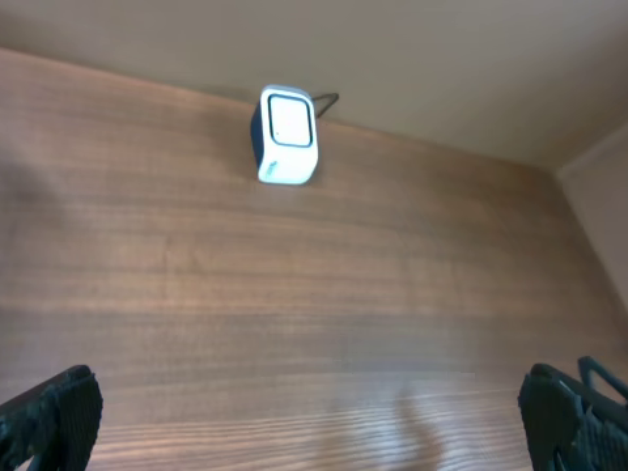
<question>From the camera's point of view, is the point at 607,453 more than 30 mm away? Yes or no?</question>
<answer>yes</answer>
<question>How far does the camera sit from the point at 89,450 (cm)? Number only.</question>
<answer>9.1</answer>
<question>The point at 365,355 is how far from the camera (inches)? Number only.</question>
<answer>22.7</answer>
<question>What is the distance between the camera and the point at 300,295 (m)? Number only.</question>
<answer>0.580</answer>
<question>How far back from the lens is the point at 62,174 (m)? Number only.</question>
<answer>0.522</answer>
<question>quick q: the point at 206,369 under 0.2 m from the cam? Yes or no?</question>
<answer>no</answer>
